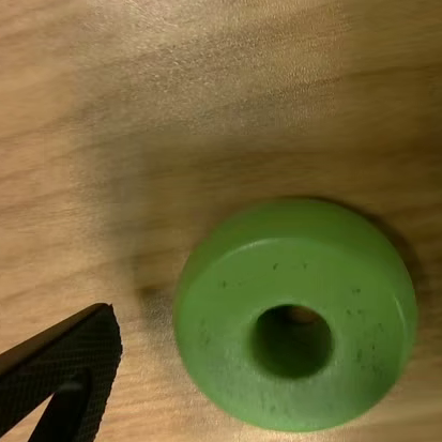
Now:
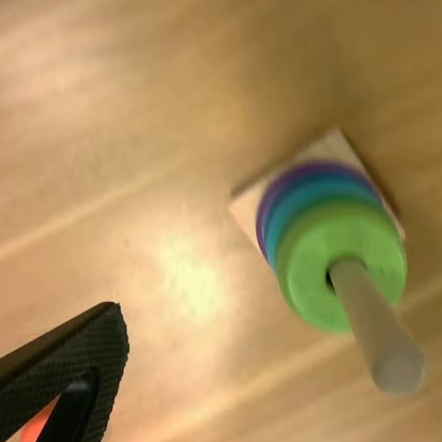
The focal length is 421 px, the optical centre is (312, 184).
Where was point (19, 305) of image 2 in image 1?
out of view
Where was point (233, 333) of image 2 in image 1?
out of view
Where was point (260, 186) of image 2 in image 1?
out of view
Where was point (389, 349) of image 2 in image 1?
moved
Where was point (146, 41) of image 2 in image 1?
out of view
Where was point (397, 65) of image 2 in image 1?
out of view
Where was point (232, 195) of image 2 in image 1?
out of view
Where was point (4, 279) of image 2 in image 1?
out of view
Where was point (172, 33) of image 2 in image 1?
out of view
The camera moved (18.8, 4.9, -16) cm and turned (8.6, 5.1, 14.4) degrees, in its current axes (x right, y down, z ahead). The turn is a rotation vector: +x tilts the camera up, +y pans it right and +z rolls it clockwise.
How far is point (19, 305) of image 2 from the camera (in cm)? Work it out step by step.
In image 1: out of view, so can't triangulate
Depth by eye ≈ 26.9 cm
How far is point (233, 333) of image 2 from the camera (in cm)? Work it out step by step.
In image 1: out of view, so can't triangulate
Depth by eye ≈ 28.9 cm
